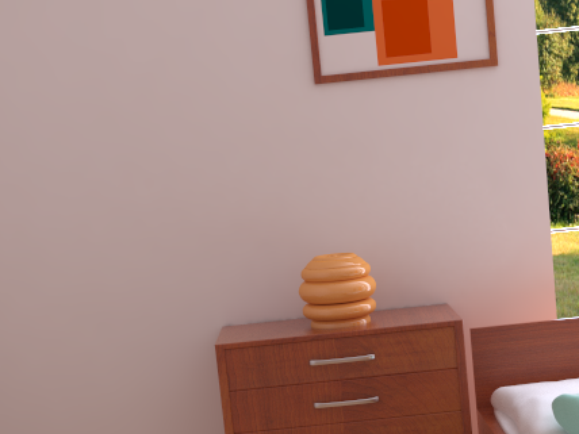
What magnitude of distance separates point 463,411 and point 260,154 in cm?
115

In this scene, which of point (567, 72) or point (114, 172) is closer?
point (114, 172)

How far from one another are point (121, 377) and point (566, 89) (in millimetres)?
3134

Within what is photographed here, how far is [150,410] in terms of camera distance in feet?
14.2

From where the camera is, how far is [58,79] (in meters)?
4.27

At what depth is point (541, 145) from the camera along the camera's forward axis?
4.27 m

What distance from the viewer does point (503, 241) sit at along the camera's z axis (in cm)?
429

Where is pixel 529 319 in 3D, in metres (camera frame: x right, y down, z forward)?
(0.87, 0.37, 4.30)

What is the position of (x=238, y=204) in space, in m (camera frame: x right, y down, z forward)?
(-0.18, -0.04, 4.29)

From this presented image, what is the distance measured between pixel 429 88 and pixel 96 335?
4.84 feet

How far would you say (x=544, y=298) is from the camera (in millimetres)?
4295

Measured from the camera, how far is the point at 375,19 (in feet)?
13.9

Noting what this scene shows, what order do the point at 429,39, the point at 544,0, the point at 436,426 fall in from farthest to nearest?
the point at 544,0 → the point at 429,39 → the point at 436,426

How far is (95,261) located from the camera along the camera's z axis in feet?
14.1

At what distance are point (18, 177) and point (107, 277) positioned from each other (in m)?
0.47

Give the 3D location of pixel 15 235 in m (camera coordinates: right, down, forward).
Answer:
(-0.97, 0.07, 4.30)

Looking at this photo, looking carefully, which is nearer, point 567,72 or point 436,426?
point 436,426

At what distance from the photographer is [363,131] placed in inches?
168

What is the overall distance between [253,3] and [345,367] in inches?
51.6

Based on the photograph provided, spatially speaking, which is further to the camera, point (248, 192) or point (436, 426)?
point (248, 192)

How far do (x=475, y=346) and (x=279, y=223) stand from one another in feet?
2.70

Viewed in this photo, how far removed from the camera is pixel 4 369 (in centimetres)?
433

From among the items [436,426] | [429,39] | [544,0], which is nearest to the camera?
[436,426]
